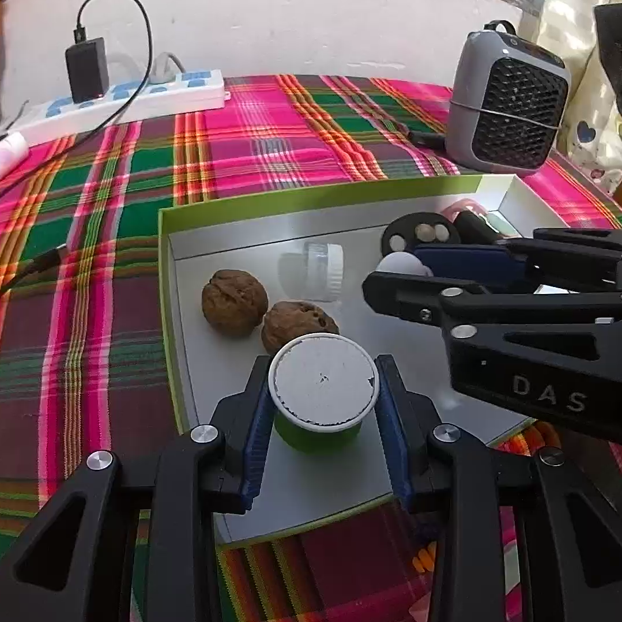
### Could you estimate how far the white lid at [322, 376] is from the camera?
[A] 8.2 inches
[B] 4.1 inches
[C] 16.3 inches
[D] 2.1 inches
B

### How much is the width of the white lid at [322, 376]?
[A] 1.3 inches
[B] 0.7 inches
A

### If I'm looking through this camera, how far away is the grey heater at [511, 85]?
[A] 21.9 inches
[B] 9.1 inches
[C] 14.1 inches
B

### i need the depth for the tray at [258, 233]
[A] 27.3 inches
[B] 3.9 inches
[C] 7.4 inches
[D] 14.2 inches
C

